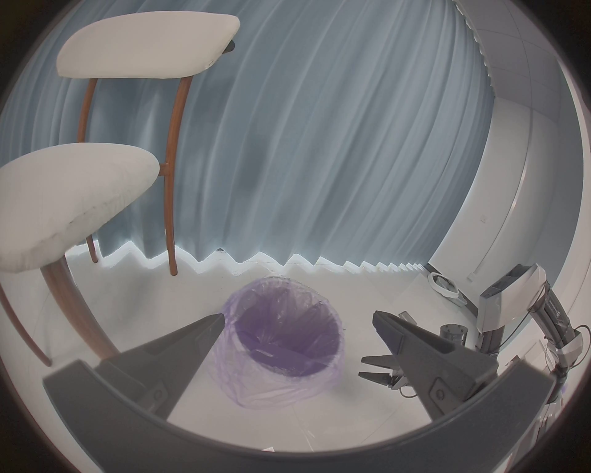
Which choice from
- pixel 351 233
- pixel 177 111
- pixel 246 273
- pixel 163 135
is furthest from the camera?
pixel 351 233

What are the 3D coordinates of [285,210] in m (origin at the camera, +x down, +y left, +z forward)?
(-0.115, 0.040, 0.682)

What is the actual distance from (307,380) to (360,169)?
762 millimetres

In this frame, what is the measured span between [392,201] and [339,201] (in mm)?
396

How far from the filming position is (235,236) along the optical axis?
2.069ft

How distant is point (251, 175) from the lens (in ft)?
1.746

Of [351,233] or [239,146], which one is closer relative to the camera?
[239,146]

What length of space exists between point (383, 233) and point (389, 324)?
3.512ft

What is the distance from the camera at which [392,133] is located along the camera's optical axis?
60.0 centimetres

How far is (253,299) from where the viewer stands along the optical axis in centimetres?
29.0

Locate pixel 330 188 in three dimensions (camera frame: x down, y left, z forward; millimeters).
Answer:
(-234, -174, 742)

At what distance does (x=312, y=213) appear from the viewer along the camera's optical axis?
0.776 m

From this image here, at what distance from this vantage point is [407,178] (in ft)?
2.601

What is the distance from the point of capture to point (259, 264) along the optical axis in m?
0.764

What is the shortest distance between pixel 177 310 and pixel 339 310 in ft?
2.122

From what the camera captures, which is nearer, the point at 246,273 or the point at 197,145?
the point at 197,145

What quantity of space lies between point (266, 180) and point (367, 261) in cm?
95.9

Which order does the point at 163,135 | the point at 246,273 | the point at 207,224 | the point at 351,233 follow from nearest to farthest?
the point at 163,135
the point at 207,224
the point at 246,273
the point at 351,233

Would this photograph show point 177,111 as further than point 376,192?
No

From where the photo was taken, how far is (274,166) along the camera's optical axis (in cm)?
53.4

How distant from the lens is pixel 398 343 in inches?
2.38

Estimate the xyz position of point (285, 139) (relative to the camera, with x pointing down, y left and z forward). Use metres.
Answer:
(-0.332, 0.031, 0.493)

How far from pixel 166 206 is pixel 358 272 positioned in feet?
3.629
